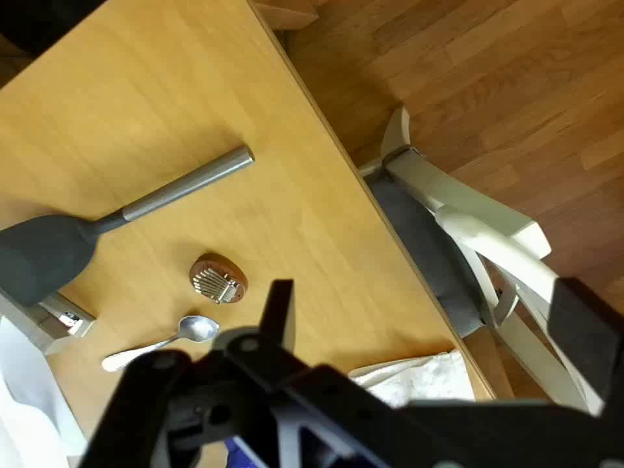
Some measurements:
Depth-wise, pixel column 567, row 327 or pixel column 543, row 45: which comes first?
Pixel column 567, row 327.
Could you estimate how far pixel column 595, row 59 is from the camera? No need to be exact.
113cm.
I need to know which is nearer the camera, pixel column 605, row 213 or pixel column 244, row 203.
Pixel column 244, row 203.
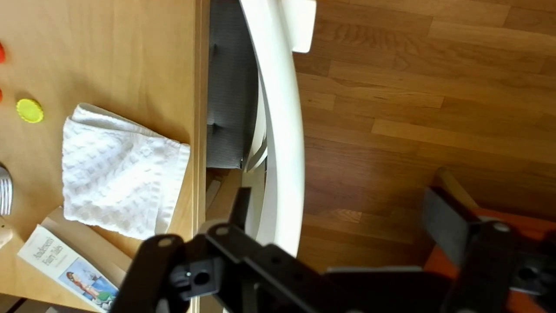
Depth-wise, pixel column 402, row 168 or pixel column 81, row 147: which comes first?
Pixel column 81, row 147.
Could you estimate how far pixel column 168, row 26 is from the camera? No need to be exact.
37cm.
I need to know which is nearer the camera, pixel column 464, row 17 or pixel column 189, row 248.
Pixel column 189, row 248.
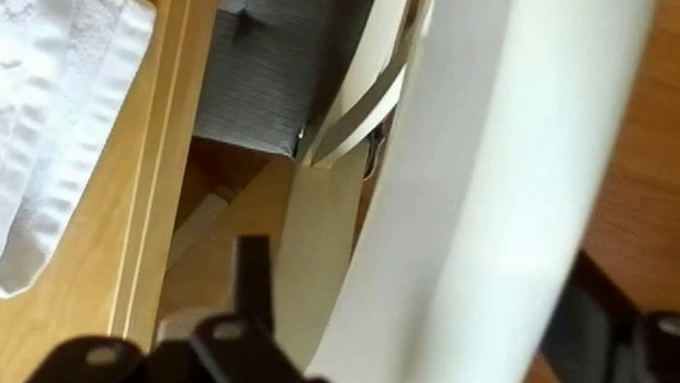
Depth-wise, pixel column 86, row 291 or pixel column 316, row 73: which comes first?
Pixel column 86, row 291.
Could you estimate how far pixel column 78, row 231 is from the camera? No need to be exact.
38cm.
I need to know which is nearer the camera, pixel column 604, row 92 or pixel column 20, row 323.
Pixel column 604, row 92.
